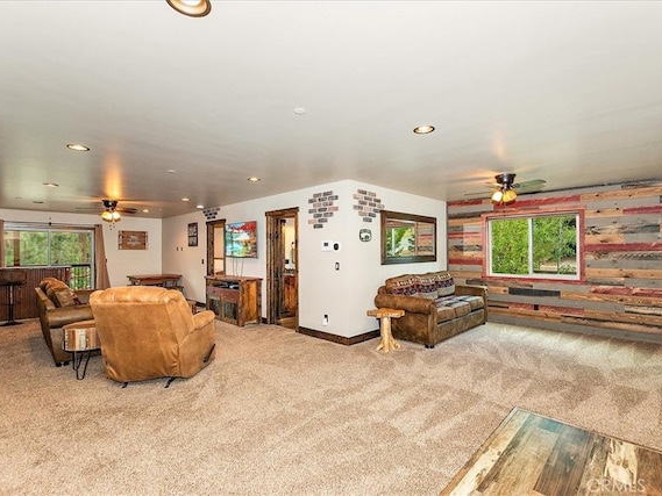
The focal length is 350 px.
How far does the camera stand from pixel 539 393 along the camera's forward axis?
10.2ft

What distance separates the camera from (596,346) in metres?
4.59

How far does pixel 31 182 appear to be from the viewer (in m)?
4.98

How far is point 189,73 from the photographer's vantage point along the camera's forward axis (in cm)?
200

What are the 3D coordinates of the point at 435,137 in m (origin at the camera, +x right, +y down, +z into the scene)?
(0.94, -0.99, 3.08)

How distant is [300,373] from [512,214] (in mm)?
4686

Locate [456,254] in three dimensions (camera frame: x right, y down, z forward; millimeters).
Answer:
(2503, 134, 6791)

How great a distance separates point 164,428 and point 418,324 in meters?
3.21

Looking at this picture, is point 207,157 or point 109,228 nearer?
point 207,157

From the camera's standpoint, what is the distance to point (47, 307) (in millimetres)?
4082

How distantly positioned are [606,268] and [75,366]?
718 centimetres

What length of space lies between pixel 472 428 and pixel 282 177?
11.6 ft

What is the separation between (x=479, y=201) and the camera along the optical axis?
254 inches

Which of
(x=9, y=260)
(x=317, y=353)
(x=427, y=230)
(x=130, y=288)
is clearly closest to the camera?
(x=130, y=288)

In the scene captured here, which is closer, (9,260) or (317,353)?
(317,353)

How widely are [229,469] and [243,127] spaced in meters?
2.44

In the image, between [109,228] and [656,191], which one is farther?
[109,228]

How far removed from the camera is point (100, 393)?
3276mm

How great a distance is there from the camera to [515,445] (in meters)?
1.44

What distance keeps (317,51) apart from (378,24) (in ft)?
1.16

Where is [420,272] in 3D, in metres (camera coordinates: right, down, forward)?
(1.65, 0.44, 6.28)

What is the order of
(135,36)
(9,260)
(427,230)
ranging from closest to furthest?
1. (135,36)
2. (427,230)
3. (9,260)

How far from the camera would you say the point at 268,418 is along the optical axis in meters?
2.73
